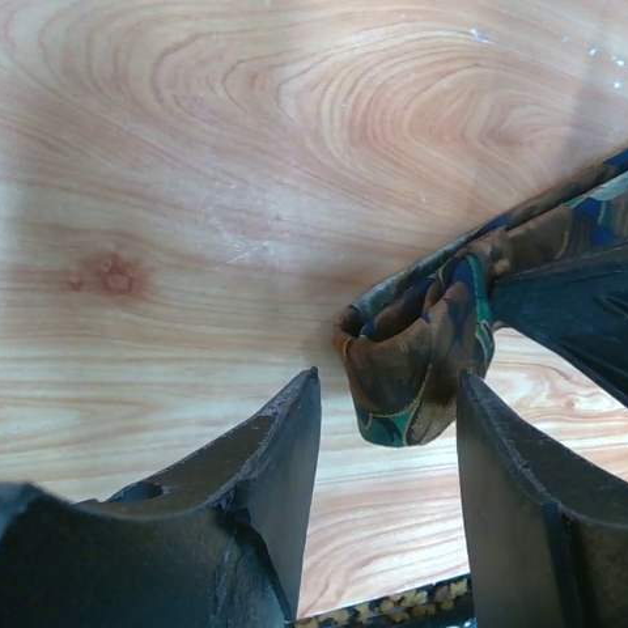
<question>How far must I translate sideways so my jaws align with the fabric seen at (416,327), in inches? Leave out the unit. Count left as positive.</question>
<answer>-0.3</answer>
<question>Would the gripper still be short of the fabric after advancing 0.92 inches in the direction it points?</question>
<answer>no</answer>
